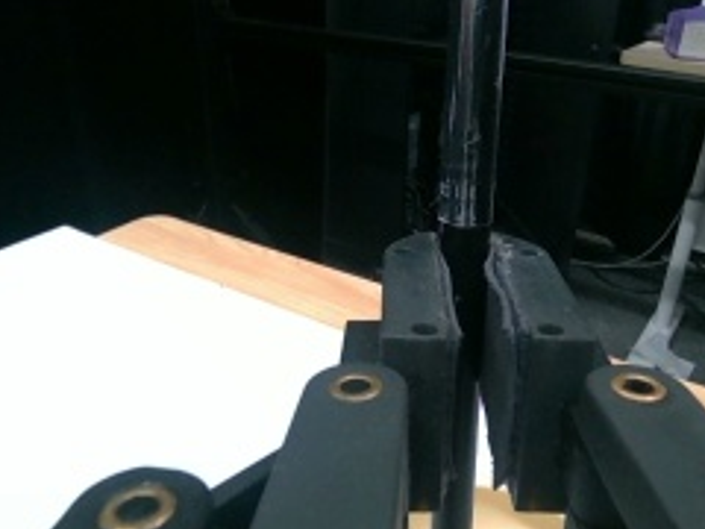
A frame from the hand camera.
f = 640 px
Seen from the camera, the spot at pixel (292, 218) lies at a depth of one hundred sixty-four centimetres.
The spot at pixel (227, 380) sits forty centimetres from the camera.
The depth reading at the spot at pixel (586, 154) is one hundred fifty-two centimetres.
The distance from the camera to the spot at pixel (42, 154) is one hundred thirty-one centimetres.
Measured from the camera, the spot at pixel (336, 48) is one hundred twenty-four centimetres away.
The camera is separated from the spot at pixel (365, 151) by one hundred fifty-two centimetres.
